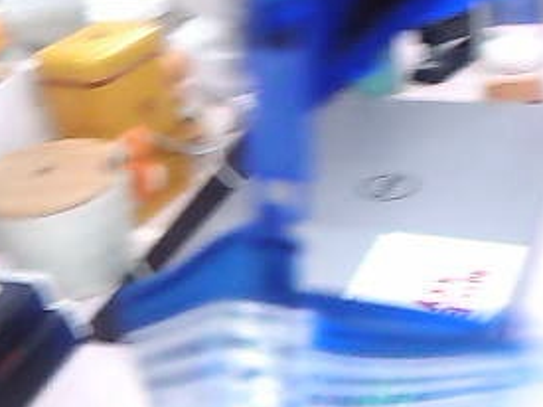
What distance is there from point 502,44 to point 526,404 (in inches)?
19.79

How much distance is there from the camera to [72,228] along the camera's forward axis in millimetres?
593

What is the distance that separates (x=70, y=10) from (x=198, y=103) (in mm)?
130

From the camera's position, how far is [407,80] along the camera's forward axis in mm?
880

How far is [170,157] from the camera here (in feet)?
2.35

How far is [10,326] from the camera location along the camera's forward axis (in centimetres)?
53.4

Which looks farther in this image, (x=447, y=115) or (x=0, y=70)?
(x=447, y=115)

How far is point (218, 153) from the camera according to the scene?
30.81 inches

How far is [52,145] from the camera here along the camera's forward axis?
2.139 ft

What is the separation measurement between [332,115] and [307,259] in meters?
0.23

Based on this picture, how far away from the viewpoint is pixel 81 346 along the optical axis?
576mm

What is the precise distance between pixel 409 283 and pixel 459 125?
0.23m

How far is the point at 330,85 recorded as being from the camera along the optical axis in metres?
0.11

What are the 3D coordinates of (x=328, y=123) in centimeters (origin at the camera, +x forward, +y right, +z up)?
(77.3, 4.9, 6.8)

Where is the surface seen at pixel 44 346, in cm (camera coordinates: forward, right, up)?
(54.6, -13.6, -8.6)

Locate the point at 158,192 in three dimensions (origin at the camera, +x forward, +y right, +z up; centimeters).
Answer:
(69.8, -8.5, 0.8)

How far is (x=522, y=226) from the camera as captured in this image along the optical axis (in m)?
0.58

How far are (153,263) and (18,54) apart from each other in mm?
181

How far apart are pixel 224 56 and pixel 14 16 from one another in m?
0.24
